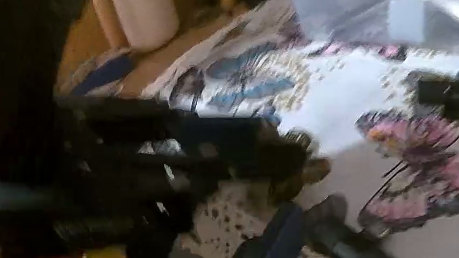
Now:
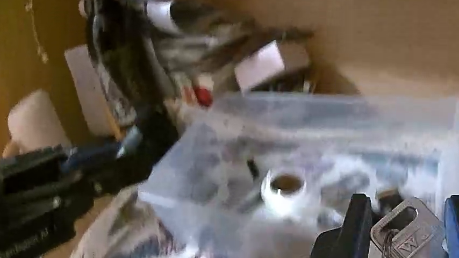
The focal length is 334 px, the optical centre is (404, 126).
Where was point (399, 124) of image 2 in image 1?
out of view
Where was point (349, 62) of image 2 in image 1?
out of view
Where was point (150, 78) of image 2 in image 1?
out of view
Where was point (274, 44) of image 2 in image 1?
out of view
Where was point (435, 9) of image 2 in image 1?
out of view
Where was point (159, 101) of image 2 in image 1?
out of view
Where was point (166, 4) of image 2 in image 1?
out of view
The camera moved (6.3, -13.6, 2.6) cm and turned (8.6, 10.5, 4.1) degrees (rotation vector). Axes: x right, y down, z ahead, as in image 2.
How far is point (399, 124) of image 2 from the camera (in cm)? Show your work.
Match in image 1: out of view, so can't triangulate
Depth by eye ≈ 34.3 cm
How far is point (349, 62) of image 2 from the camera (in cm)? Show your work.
Match in image 1: out of view, so can't triangulate
Depth by eye ≈ 41.9 cm
